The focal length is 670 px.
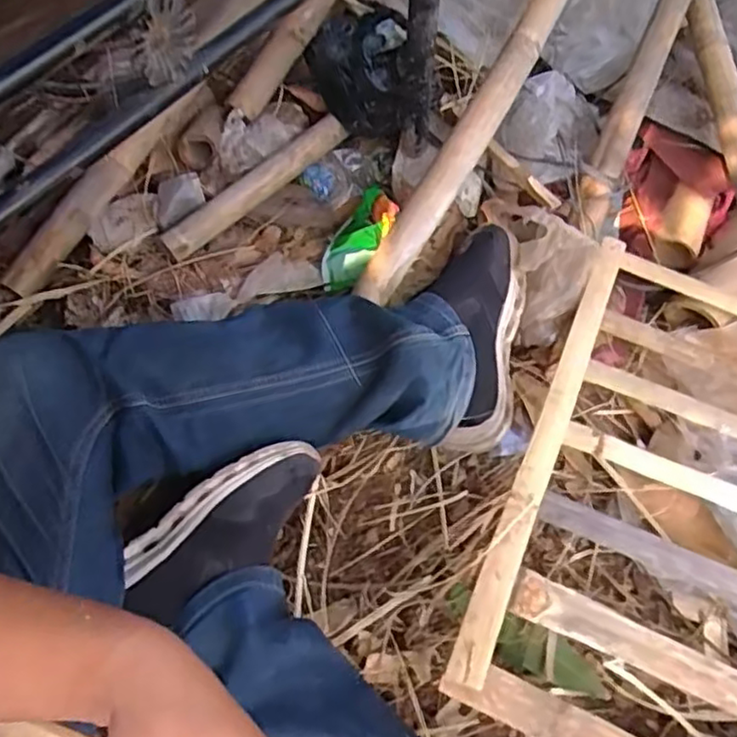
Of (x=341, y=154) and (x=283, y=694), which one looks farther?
(x=341, y=154)

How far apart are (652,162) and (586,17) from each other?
0.858 ft

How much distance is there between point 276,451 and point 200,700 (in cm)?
31.8

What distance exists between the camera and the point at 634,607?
0.638m

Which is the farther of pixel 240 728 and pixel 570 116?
pixel 570 116

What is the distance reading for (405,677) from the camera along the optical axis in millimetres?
615

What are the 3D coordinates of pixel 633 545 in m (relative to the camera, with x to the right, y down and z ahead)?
(0.228, 0.150, 0.588)

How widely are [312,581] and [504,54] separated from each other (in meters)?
0.636

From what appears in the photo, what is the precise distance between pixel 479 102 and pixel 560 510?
1.533ft

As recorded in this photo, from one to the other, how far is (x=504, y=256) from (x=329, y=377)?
10.60 inches

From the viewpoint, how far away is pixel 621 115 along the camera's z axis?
0.835 meters

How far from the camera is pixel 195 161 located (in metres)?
0.855

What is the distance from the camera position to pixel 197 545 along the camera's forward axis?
60.0 centimetres

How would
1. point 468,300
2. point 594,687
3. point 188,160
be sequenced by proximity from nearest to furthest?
point 594,687
point 468,300
point 188,160

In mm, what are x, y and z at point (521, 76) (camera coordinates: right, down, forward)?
(186, -355, 786)

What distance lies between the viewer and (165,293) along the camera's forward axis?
798 mm

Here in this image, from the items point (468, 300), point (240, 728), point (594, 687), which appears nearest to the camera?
point (240, 728)

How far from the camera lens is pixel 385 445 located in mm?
731

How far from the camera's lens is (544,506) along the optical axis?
0.602 m

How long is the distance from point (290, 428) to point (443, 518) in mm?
177

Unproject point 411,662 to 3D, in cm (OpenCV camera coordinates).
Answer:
(3.8, 25.8, 61.9)

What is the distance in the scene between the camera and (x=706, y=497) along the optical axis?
0.640 meters

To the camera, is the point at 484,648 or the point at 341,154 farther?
the point at 341,154
